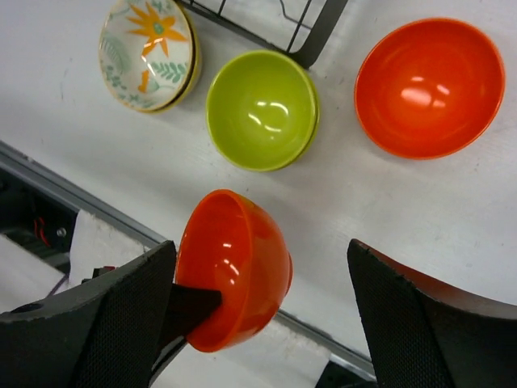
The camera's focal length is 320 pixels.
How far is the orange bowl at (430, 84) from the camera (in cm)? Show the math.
Actual span ≈ 11.0 cm
Edge pixels: (429, 18), (429, 158)
Apparent span = 158 - 18 = 140 px
Distance = focal length * actual span / apparent span = 320 * 11.0 / 140 = 25.1 cm
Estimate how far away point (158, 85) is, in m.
0.380
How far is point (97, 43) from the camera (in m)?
0.428
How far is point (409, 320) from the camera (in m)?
0.087
